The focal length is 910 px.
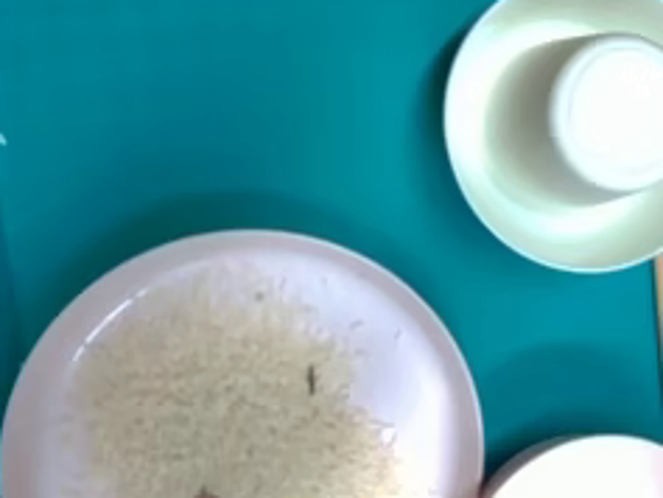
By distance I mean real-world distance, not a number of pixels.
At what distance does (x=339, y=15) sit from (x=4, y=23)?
4.99 inches

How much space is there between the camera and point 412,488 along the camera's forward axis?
395mm

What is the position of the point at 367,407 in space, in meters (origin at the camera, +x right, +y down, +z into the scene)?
(0.017, 0.068, 0.394)

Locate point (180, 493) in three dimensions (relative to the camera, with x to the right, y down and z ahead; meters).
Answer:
(-0.059, 0.100, 0.391)

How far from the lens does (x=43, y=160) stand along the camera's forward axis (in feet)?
1.296

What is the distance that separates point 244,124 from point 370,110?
52 mm

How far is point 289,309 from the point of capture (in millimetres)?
393

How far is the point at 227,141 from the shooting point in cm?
39.7

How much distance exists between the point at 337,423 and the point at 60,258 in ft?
0.419

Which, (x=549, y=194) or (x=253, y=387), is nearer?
(x=549, y=194)

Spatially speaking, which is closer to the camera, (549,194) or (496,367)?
(549,194)

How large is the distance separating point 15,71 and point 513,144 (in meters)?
0.195

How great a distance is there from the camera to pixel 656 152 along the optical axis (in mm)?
315

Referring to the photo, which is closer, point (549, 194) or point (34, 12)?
point (549, 194)

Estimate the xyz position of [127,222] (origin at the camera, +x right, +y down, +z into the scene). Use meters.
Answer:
(-0.079, -0.010, 0.397)

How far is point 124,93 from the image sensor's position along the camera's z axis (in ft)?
1.296

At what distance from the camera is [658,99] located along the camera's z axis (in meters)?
0.314

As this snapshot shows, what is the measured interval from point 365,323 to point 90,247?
0.112 metres

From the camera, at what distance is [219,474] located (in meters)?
0.386

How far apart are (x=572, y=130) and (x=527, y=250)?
5.8 cm

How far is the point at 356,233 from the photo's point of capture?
1.314 ft
